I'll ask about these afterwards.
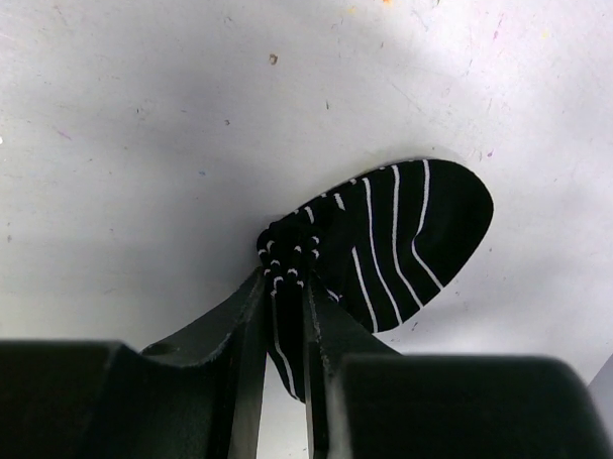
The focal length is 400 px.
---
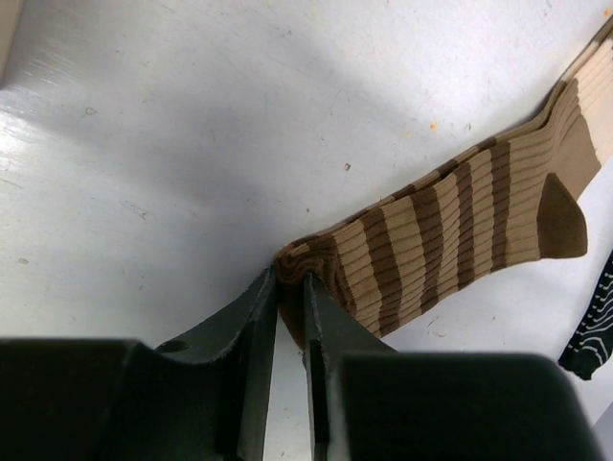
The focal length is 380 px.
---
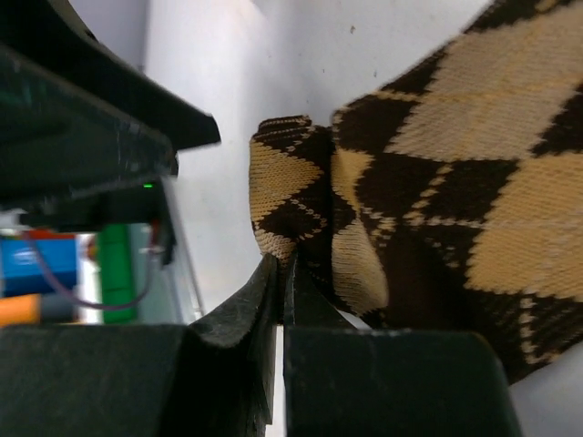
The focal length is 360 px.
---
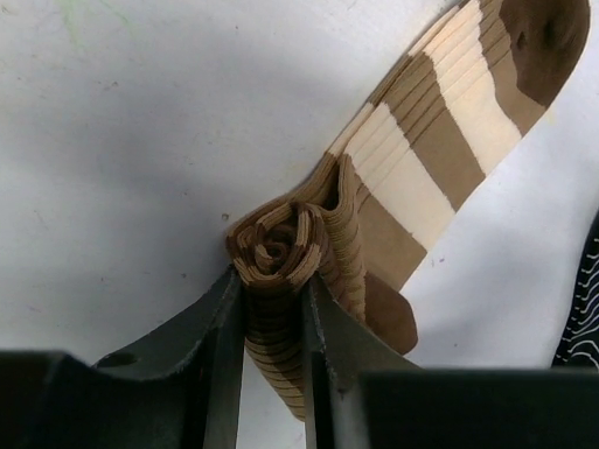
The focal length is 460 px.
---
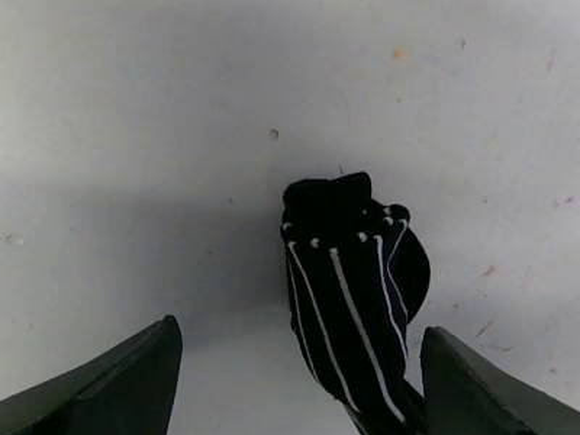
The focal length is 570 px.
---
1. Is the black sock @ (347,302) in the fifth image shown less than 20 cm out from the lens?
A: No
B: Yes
B
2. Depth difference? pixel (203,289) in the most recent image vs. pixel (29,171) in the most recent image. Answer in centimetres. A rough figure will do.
3 cm
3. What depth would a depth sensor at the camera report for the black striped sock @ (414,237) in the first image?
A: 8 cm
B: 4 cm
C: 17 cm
C
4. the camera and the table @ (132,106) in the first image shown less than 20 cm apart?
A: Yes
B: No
A
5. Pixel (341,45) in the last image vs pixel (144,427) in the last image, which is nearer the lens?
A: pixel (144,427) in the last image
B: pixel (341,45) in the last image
A
